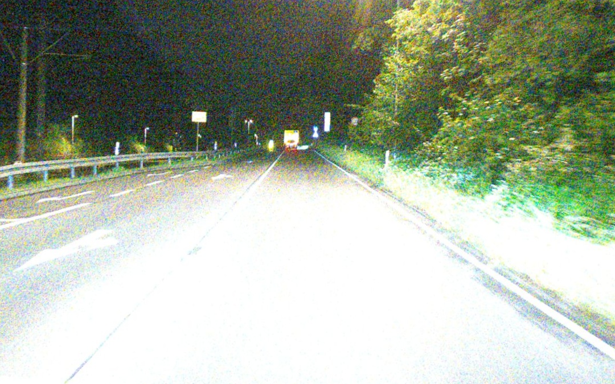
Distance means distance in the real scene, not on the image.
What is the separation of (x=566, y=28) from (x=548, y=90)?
5.79 feet

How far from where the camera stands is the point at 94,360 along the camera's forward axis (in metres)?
6.30

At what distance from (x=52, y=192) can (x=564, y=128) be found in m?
17.0

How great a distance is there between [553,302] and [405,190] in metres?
15.0

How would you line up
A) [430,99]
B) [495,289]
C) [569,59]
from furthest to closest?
1. [430,99]
2. [569,59]
3. [495,289]

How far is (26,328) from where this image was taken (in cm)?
728

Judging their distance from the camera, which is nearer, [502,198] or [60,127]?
[502,198]

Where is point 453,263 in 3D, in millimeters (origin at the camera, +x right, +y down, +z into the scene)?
(1812, 845, 11457)

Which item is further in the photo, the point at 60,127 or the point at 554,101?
the point at 60,127

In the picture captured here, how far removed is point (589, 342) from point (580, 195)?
6.17 meters

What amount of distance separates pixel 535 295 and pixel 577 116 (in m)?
6.38

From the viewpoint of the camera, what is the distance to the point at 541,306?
28.1 ft

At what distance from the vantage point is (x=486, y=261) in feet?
38.4

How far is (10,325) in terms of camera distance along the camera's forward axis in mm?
7380

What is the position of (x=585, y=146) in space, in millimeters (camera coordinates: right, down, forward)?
(4296, -676, 14228)

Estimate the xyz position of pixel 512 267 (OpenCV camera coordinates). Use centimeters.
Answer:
(247, 86, 1111)

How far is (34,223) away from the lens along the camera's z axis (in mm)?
16491

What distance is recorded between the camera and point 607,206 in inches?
493

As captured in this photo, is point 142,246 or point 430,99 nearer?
point 142,246

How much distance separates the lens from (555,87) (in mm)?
16075

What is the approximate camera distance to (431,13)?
93.7ft

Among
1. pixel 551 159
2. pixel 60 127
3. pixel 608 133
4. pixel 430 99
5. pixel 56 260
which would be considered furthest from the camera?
pixel 60 127

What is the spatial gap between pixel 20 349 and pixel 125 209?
13459mm
